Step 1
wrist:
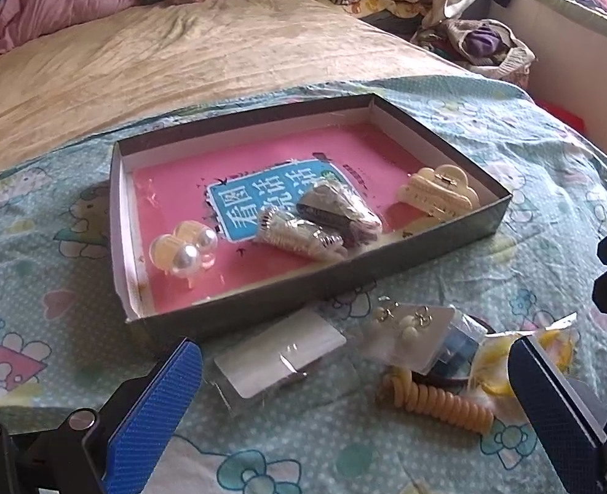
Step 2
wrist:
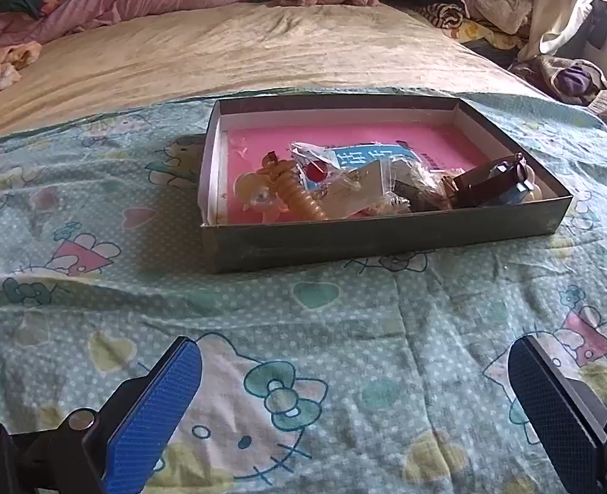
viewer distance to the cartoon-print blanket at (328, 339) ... 0.217 m
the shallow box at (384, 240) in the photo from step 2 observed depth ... 0.255 m
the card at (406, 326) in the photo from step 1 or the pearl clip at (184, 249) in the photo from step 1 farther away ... The pearl clip
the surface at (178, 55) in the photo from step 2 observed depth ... 0.674 m
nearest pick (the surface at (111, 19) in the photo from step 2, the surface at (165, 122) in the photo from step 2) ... The surface at (165, 122) in the photo from step 2
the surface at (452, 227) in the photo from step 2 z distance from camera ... 0.259 m
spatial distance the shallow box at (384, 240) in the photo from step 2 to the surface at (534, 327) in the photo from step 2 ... 0.125 m
